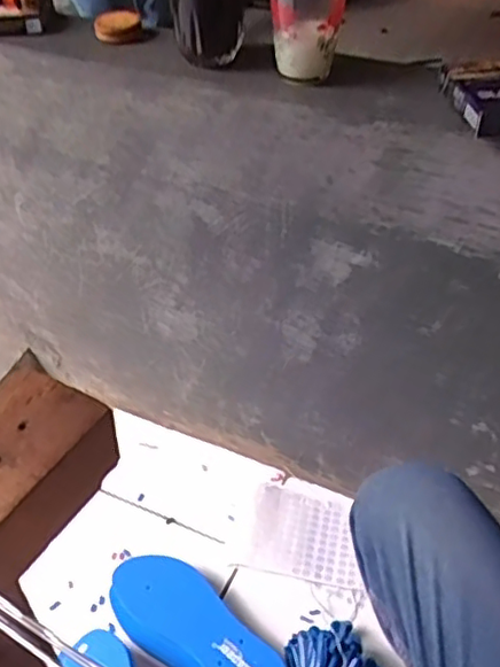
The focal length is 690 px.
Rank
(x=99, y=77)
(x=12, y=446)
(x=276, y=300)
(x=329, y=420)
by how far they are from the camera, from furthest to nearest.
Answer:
(x=329, y=420) > (x=276, y=300) > (x=99, y=77) > (x=12, y=446)

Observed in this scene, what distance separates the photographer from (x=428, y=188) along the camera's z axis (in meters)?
0.61

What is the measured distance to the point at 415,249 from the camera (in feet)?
2.14

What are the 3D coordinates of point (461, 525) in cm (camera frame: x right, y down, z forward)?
(16.7, 15.1, 54.1)

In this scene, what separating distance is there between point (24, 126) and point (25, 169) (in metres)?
0.06

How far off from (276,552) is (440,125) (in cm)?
53.4

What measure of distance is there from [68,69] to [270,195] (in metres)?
0.24

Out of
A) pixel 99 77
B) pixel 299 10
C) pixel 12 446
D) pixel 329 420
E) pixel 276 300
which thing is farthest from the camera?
pixel 329 420

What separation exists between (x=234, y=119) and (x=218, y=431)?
1.529 feet

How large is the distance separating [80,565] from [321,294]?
46.4 cm

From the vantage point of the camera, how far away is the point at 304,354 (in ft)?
2.62

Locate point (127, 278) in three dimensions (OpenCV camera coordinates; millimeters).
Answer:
(-153, -68, 863)

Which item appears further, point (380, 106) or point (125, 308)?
point (125, 308)

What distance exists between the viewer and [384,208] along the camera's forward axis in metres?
0.64

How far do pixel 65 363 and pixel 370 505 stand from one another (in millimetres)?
621

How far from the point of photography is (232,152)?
0.68 m

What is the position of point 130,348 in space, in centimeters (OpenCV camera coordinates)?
(-16.7, 2.1, 95.2)

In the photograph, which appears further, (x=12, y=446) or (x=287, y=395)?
(x=287, y=395)

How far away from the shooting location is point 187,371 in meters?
0.92

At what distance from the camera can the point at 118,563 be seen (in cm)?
85.3

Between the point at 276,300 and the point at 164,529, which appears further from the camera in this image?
the point at 164,529

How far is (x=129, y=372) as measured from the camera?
0.99m

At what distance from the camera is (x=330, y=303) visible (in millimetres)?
738
